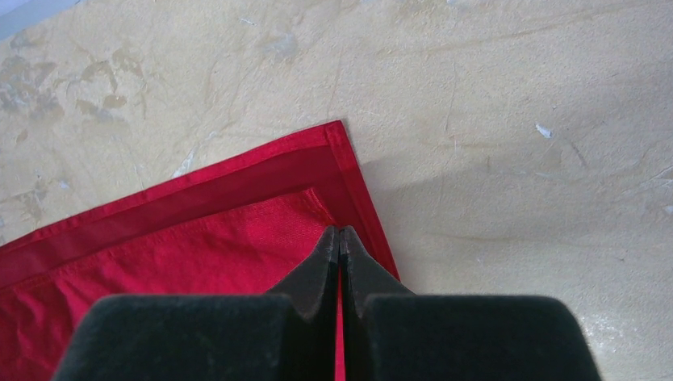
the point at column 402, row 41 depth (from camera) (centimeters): 17
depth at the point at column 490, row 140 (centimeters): 16
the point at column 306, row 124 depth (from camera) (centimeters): 19
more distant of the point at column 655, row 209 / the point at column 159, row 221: point at column 159, row 221
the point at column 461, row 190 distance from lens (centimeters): 17
